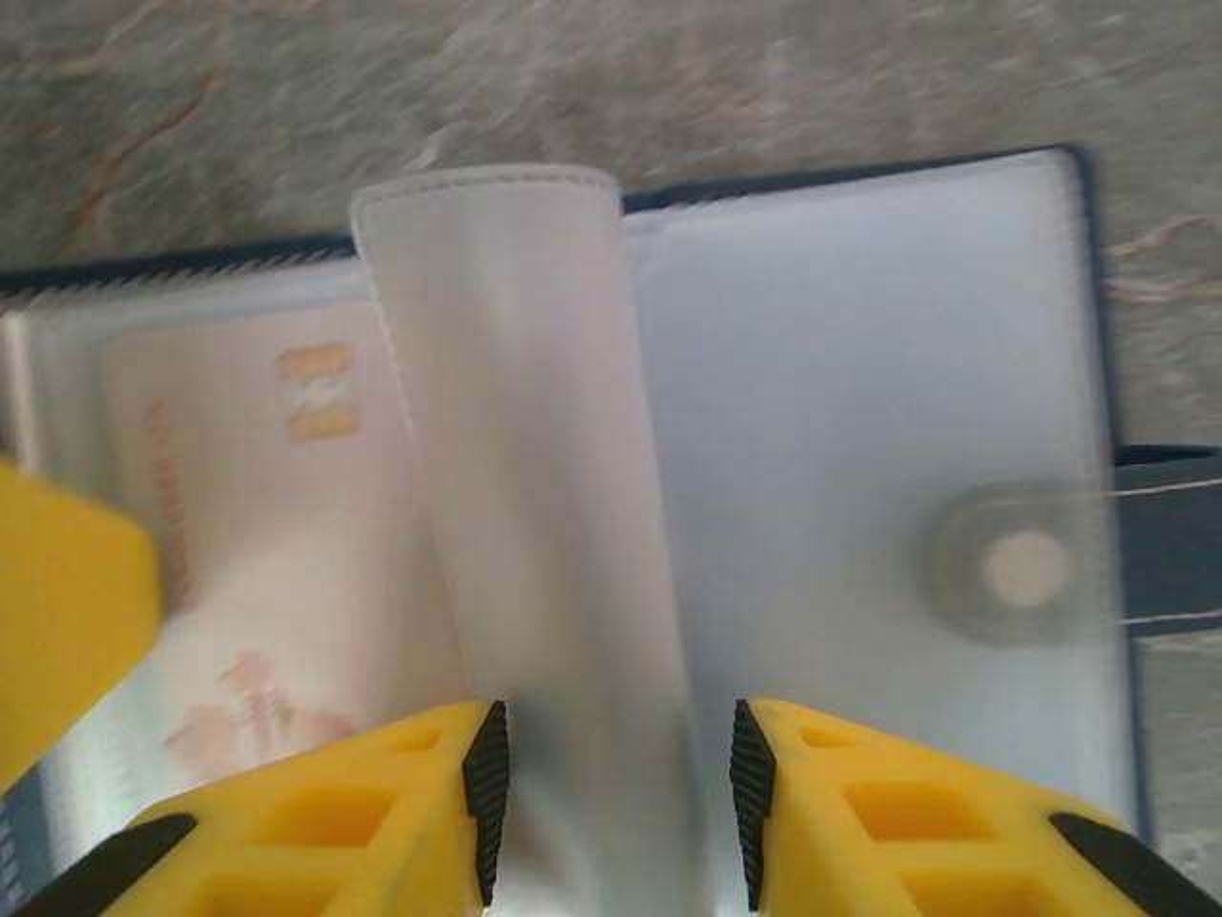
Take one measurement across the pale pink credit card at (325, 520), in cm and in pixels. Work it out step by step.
Real span ≈ 3.4 cm
Endpoints: (163, 559), (417, 499)
Apparent span = sqrt((417 - 163)^2 + (559 - 499)^2) = 261 px
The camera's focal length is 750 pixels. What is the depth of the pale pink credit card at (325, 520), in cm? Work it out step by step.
Depth = focal length * real span / apparent span = 750 * 3.4 / 261 = 9.8 cm
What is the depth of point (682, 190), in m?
0.102
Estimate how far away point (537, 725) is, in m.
0.096
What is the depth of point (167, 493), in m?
0.098
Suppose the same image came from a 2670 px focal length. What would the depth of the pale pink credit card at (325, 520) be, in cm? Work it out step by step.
Depth = focal length * real span / apparent span = 2670 * 3.4 / 261 = 34.8 cm
